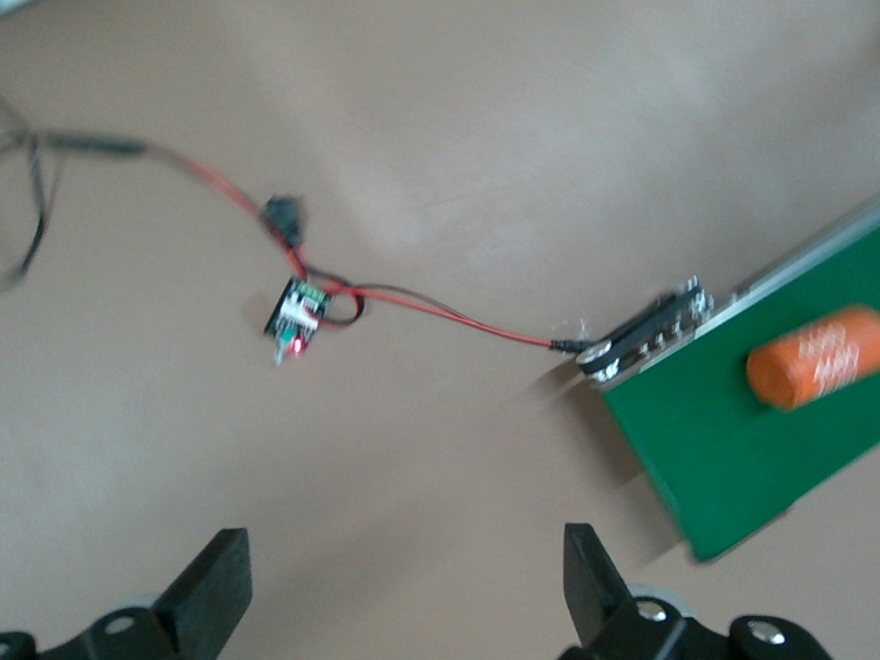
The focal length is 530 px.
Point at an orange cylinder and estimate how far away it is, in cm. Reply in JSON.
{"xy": [832, 351], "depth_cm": 37.5}
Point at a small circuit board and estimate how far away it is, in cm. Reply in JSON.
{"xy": [300, 308], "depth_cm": 41.0}
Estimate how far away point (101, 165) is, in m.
0.401
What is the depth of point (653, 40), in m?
0.447
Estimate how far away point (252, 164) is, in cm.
41.4
